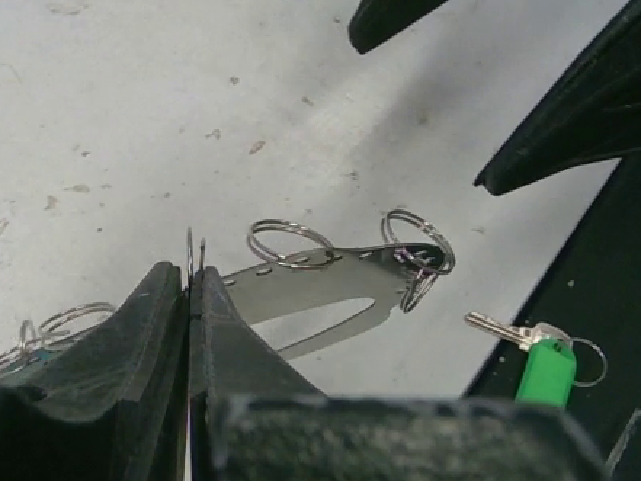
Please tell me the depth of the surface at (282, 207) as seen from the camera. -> 0.332 m
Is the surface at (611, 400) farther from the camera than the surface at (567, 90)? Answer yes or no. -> yes
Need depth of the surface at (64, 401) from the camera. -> 0.068 m
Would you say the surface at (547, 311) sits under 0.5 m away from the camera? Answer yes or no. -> yes
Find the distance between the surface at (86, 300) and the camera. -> 0.294 m
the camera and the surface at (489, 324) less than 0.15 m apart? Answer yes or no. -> no
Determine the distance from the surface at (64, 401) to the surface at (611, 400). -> 0.313 m
